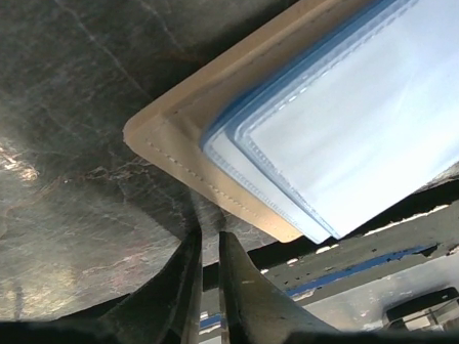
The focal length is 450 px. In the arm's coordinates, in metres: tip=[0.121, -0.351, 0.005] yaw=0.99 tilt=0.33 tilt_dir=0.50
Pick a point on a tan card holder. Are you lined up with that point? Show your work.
Tan card holder: at (163, 130)
Where the gripper would land: (208, 237)
Offset right in the picture ≈ -0.010 m
Offset up in the picture ≈ 0.072 m
Picture right, in the arm's axes = (cos(yaw), sin(yaw)) = (cos(0.99), sin(0.99)) = (0.549, 0.836)
Picture up, in the arm's axes = (-sin(yaw), cos(yaw)) = (-0.836, 0.549)
Move = offset right × picture right + offset up × picture up = -0.010 × (0.549, 0.836) + 0.072 × (-0.836, 0.549) = (-0.066, 0.031) m
Goal = tip + move = (0.121, -0.351) + (-0.066, 0.031) = (0.055, -0.320) m
Distance to move = √((-0.066)² + 0.031²) = 0.073 m
Lined up (within 0.02 m)? 0.073 ≥ 0.02, so no
